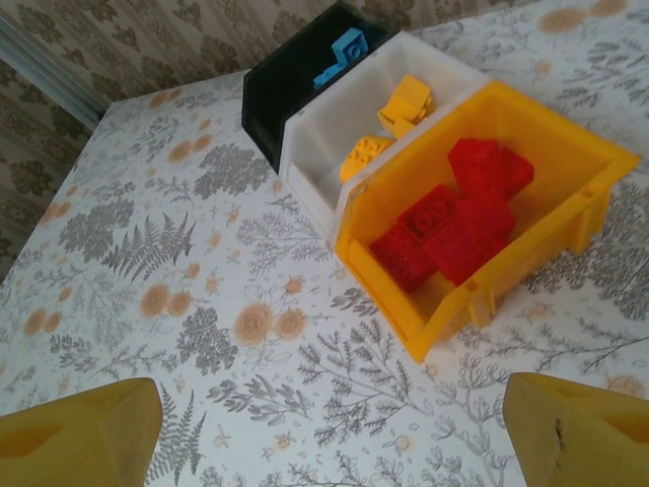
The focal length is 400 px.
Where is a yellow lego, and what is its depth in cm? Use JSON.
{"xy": [370, 146], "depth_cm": 39.1}
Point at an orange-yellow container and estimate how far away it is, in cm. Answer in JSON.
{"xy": [560, 210], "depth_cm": 23.2}
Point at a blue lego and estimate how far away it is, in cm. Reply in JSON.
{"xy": [350, 45], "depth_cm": 43.0}
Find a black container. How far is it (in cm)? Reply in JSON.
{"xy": [278, 86], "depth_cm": 47.0}
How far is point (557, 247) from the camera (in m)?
0.272
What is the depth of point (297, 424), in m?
0.317
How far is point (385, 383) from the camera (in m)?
0.304
